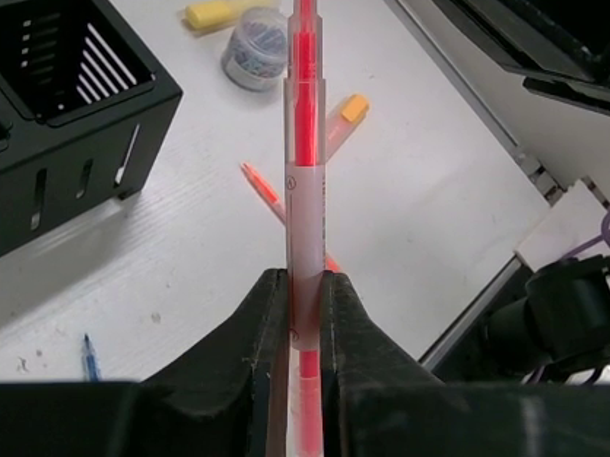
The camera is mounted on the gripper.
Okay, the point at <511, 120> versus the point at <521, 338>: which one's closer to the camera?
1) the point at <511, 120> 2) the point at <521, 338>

2) the point at <521, 338>

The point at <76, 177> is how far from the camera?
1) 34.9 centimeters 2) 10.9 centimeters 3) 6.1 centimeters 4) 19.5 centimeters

1) 34.9 centimeters

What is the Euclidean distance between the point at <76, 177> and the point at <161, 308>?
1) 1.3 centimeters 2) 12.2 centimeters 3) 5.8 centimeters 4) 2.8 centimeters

2) 12.2 centimeters

